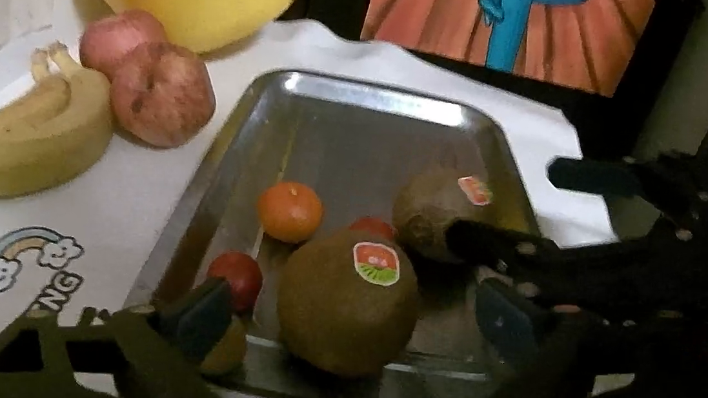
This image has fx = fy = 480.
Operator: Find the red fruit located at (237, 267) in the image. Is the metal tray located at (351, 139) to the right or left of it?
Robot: right
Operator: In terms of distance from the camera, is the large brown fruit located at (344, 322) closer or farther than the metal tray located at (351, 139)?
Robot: closer
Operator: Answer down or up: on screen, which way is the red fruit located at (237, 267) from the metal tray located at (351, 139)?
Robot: down
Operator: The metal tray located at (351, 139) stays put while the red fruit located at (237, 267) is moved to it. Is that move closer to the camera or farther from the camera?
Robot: farther
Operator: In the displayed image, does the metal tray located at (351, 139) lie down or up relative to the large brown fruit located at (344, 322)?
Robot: up
